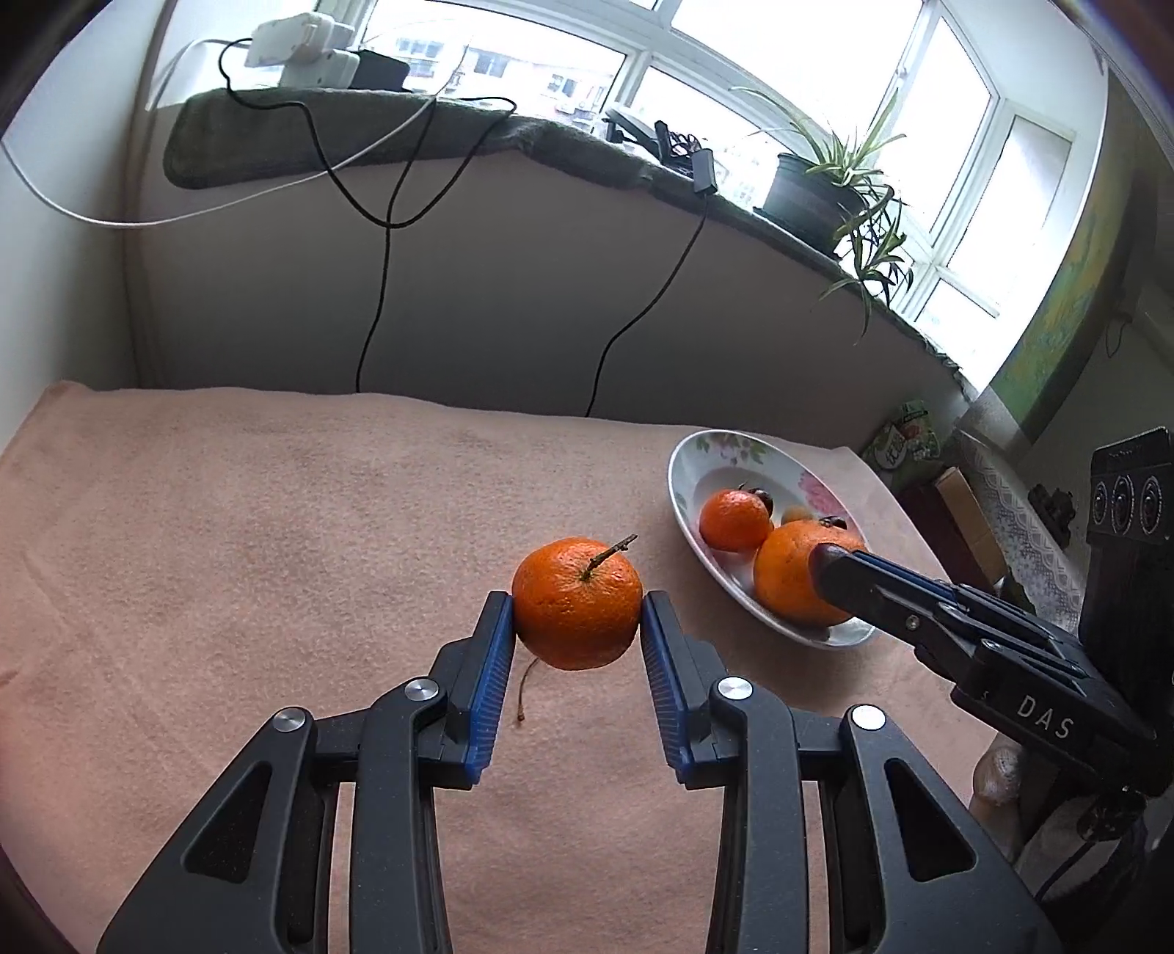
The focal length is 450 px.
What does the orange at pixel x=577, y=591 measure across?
3.3cm
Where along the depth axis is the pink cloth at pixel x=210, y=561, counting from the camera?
14.8cm
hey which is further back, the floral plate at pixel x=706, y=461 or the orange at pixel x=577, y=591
The floral plate
